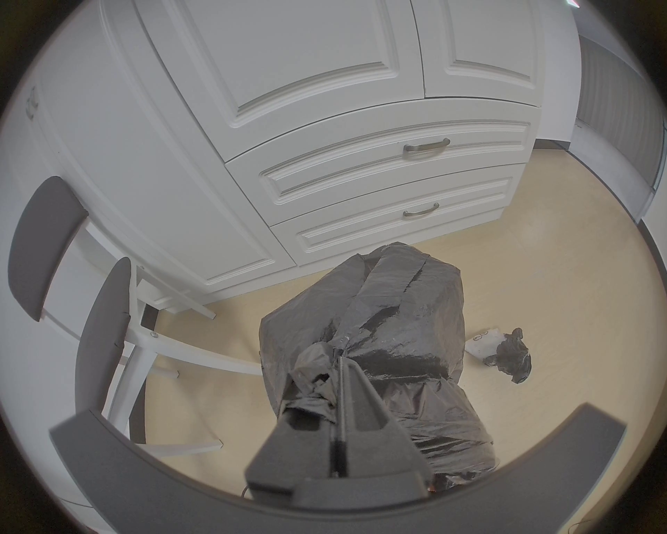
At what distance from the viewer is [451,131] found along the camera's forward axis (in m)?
0.280

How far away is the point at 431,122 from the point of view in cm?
26.6

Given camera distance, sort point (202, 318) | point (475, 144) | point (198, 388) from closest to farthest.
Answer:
1. point (475, 144)
2. point (198, 388)
3. point (202, 318)

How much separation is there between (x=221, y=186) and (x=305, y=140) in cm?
19.7

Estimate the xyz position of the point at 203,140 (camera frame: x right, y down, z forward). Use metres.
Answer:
(-0.233, -0.228, 0.234)

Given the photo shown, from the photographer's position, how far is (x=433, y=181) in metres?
0.384

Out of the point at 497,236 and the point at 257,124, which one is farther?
the point at 497,236

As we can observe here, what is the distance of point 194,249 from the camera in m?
0.432

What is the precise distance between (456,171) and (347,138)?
0.961ft

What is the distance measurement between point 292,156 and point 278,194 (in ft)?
0.292

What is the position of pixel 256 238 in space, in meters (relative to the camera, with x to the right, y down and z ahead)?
(-0.205, -0.078, 0.453)

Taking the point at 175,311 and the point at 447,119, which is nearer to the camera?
the point at 447,119

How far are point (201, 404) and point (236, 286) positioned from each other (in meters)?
0.482

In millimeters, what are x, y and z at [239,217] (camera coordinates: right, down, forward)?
(-223, -119, 388)

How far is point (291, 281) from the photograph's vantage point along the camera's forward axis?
2.150ft

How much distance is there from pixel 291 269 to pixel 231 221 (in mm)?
258

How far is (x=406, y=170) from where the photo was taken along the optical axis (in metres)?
0.354

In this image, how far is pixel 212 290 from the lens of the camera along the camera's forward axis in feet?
1.997

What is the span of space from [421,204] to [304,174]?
31.7 cm

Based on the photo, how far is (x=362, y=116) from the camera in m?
0.256

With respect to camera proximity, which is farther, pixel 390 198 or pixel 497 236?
pixel 497 236

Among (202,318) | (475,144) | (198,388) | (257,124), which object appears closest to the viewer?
(257,124)

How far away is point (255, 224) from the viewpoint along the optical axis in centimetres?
41.4
